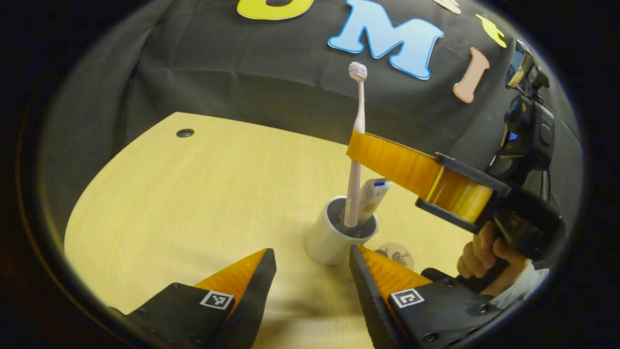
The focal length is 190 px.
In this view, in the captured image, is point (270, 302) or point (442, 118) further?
point (442, 118)

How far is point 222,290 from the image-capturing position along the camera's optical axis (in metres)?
0.08

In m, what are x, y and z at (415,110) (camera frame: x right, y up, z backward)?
(0.422, 0.293, -0.599)

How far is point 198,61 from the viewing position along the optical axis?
0.48 m

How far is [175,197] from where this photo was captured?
0.29 meters

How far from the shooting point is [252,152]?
0.47m

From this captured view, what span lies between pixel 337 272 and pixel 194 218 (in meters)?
0.27

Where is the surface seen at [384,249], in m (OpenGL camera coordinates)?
(0.159, -0.183, -0.337)

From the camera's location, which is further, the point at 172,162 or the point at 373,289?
the point at 172,162

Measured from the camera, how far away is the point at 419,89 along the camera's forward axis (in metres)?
0.54

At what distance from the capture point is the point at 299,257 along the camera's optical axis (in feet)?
0.92

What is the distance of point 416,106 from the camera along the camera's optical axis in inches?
23.21

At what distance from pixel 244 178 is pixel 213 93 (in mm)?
486

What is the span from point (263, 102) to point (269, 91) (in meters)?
0.05

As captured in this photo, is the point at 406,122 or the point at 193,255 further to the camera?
the point at 406,122

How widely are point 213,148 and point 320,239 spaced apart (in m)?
0.39

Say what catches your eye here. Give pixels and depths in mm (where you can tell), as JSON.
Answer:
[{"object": "pink toothbrush", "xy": [359, 107]}, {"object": "round patterned coaster", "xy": [398, 252], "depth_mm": 337}, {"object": "white cup", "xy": [331, 239], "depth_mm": 234}, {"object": "wooden desktop", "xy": [187, 204], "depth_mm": 288}, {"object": "toothpaste tube", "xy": [374, 194], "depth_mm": 207}]

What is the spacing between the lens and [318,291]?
234mm
